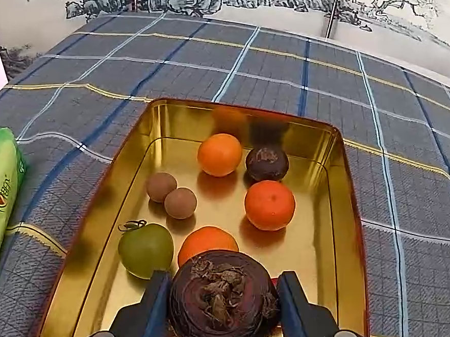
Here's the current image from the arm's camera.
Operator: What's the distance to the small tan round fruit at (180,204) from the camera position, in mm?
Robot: About 237 millimeters from the camera.
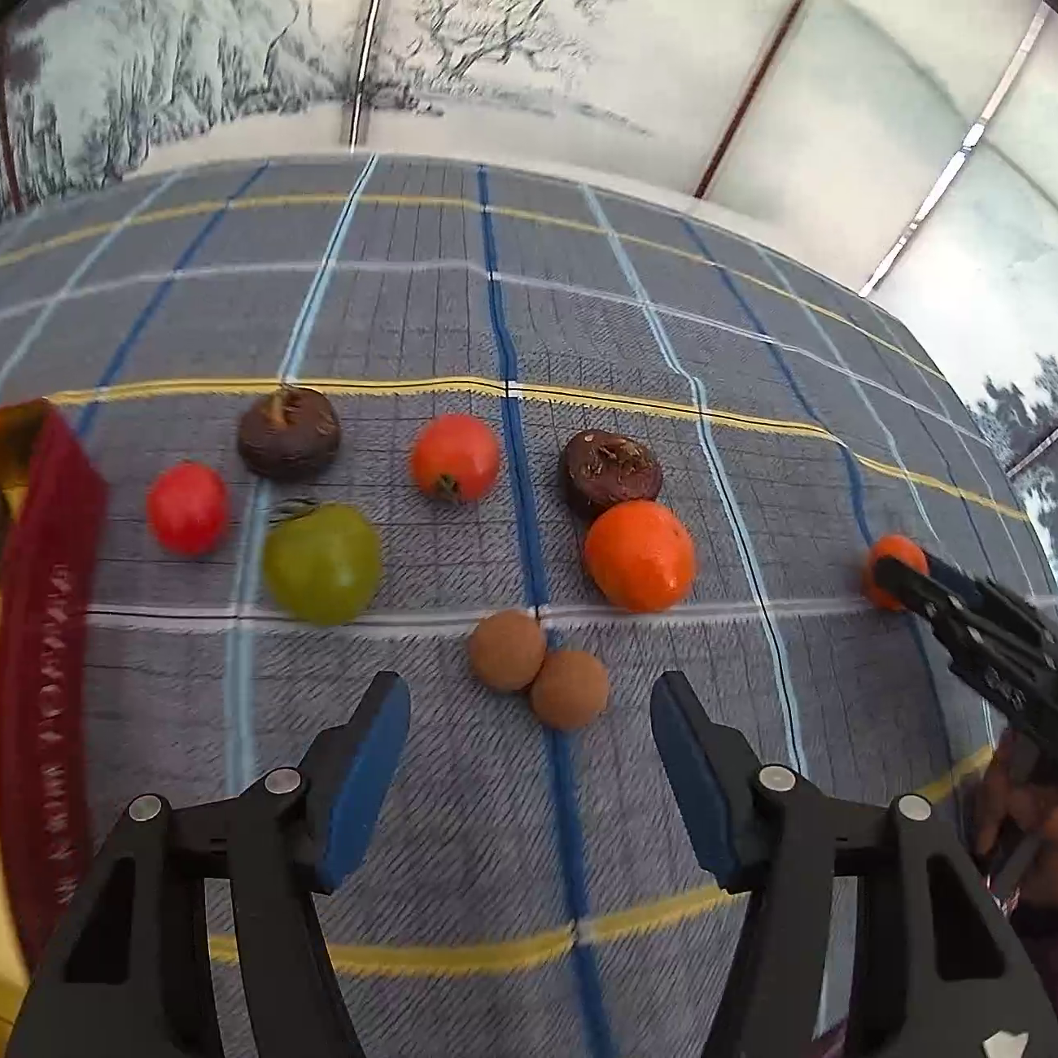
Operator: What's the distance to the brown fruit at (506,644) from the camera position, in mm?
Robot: About 148 millimeters from the camera.
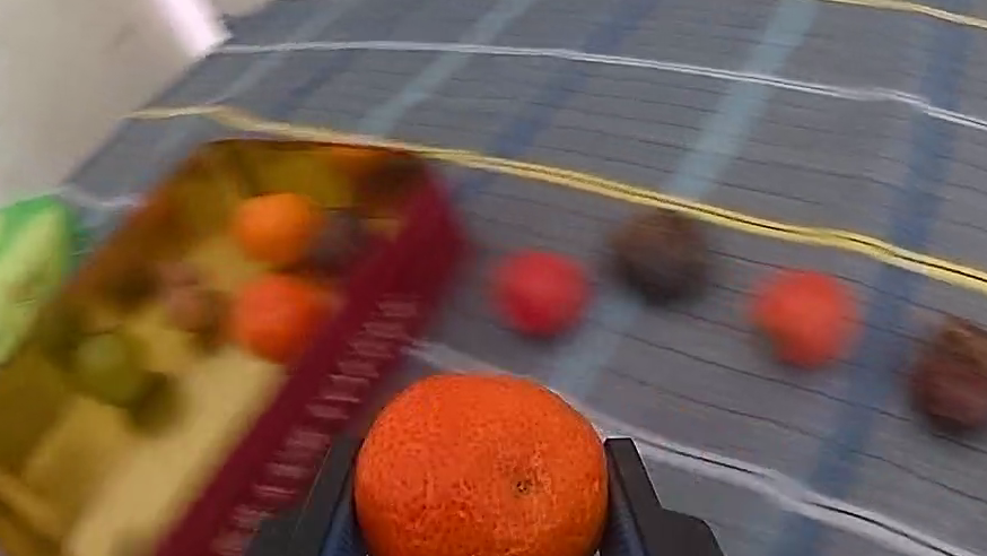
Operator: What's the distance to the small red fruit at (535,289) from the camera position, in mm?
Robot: About 257 millimeters from the camera.
